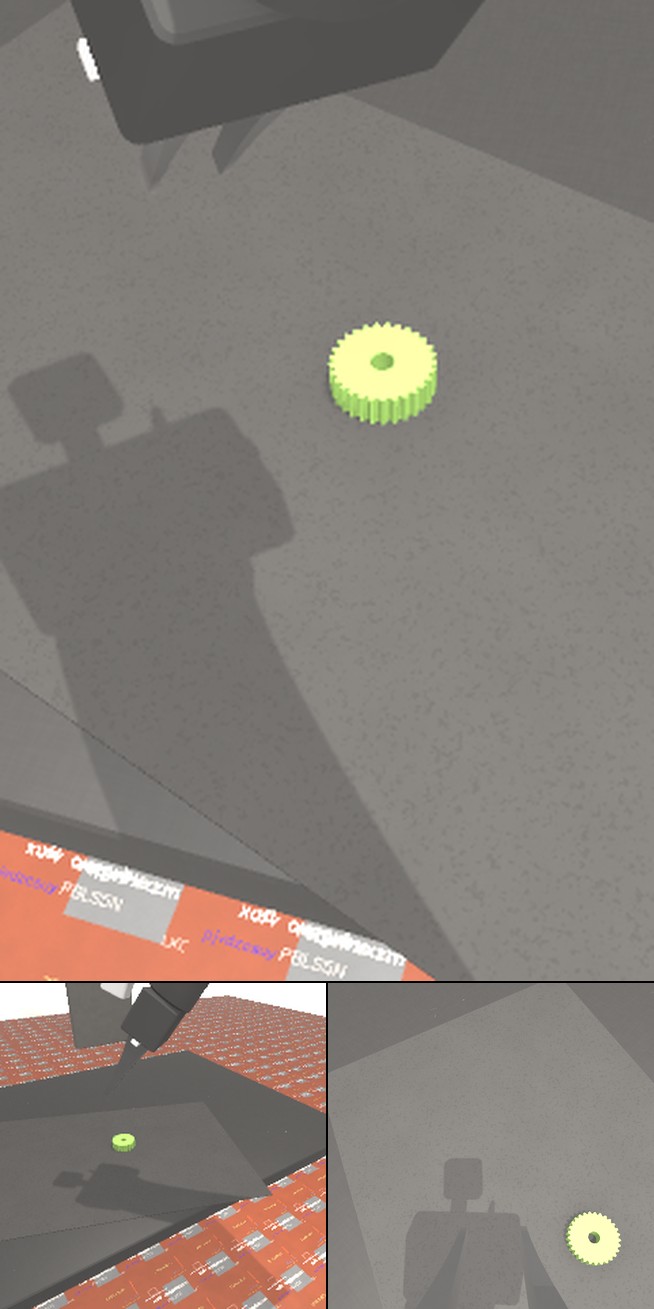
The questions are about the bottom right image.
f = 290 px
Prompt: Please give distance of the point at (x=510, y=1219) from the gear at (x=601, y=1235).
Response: It comes to 8.7 cm.

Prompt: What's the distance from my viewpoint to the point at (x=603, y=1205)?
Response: Depth: 29.2 cm.

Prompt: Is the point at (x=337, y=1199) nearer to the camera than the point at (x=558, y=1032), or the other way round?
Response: Looks like the point at (x=337, y=1199).

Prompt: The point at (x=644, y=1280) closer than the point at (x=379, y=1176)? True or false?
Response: true

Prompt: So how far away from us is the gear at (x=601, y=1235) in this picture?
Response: The depth is 26.7 cm.

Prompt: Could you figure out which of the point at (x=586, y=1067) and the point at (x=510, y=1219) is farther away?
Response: The point at (x=586, y=1067).

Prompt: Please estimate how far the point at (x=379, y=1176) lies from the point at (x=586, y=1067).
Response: About 27.6 cm.

